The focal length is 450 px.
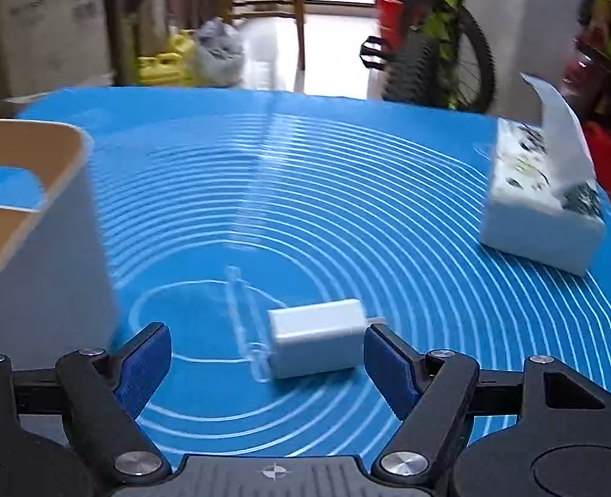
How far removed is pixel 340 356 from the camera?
225 millimetres

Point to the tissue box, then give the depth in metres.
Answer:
(540, 203), 0.277 metres

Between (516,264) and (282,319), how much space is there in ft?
0.614

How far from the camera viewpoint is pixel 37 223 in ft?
0.457

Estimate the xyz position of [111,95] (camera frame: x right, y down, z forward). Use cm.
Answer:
(-24.3, -19.1, 50.7)

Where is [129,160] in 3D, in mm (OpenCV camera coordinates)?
(-165, -82, 395)

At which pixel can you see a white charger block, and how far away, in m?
[317, 336], 0.213 m

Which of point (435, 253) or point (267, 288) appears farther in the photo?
point (435, 253)

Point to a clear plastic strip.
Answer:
(245, 318)

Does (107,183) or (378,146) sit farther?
(378,146)

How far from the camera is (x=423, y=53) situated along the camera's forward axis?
0.592 m

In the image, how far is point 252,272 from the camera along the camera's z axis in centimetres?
29.0

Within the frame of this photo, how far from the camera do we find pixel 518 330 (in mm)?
258

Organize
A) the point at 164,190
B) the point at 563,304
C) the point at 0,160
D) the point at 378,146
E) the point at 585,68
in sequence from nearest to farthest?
the point at 0,160 < the point at 563,304 < the point at 164,190 < the point at 378,146 < the point at 585,68

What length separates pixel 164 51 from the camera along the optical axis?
1.454m

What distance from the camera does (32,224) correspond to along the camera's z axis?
137 millimetres

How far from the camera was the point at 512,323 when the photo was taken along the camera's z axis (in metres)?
0.262

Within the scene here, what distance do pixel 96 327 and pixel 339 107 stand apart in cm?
36.9

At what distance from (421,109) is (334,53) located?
1833 millimetres

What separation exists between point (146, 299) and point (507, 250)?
9.88 inches

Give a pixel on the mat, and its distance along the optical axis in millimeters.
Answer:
(337, 197), 358 millimeters
